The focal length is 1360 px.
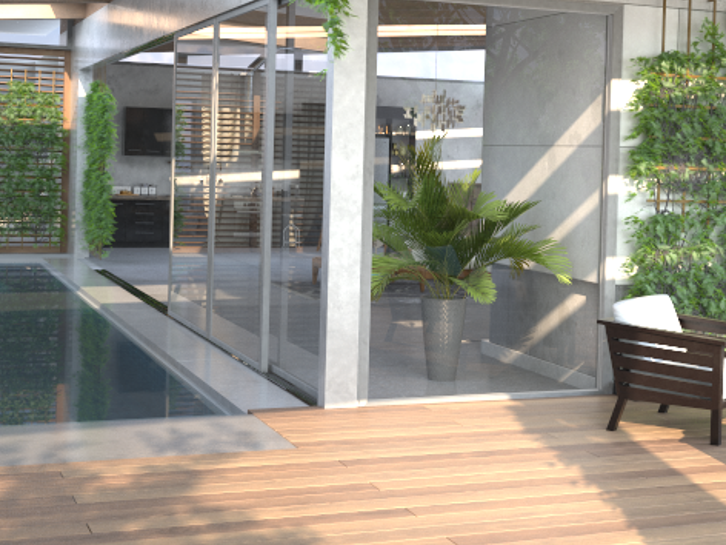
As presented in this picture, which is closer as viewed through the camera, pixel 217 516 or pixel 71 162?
pixel 217 516

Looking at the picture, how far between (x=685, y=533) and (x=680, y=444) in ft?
6.17

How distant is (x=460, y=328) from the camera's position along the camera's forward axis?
8876 mm

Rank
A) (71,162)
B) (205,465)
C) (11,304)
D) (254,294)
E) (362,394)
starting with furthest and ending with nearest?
(71,162)
(11,304)
(254,294)
(362,394)
(205,465)

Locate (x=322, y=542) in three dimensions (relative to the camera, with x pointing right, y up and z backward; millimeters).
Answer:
(-158, -1086, -5636)

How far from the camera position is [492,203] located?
8.87 metres

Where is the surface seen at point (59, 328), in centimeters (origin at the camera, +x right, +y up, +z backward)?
(-276, -50, -1289)

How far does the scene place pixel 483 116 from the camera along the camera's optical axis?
8798 mm

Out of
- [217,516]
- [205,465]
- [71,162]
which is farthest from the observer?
[71,162]

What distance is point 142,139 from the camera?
22.9m

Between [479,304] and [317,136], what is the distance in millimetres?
1538

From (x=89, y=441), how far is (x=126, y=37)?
928 cm

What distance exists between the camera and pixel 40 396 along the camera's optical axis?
9.40 m

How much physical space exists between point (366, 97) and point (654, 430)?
8.80 feet

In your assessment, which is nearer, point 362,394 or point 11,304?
point 362,394

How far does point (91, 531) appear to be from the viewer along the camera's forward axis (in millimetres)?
5796

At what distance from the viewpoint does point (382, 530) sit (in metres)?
5.82

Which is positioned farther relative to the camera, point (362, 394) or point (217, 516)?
point (362, 394)

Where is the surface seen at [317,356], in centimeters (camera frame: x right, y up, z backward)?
(-29, -54, -905)

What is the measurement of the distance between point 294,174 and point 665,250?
2.62 m

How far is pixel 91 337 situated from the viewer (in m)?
12.3

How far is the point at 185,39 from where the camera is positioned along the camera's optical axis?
12854mm

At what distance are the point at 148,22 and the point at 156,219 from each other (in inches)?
331
